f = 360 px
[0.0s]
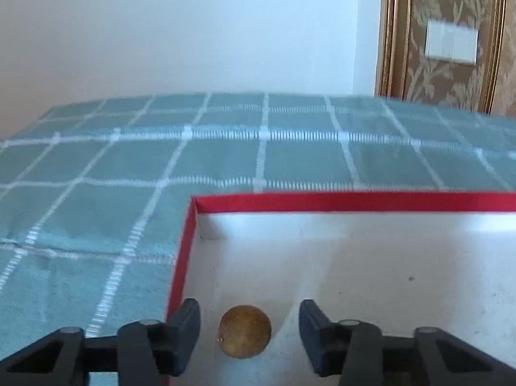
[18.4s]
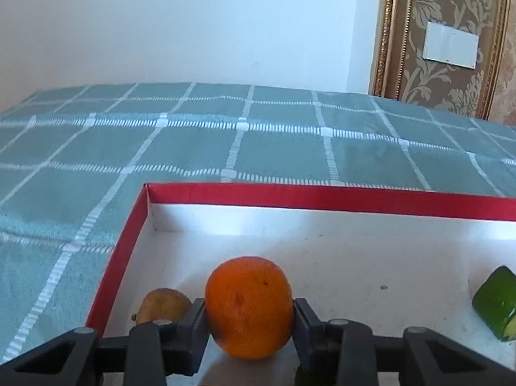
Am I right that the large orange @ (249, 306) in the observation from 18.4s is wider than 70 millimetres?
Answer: no
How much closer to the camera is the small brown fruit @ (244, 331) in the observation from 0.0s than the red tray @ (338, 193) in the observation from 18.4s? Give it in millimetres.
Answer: 51
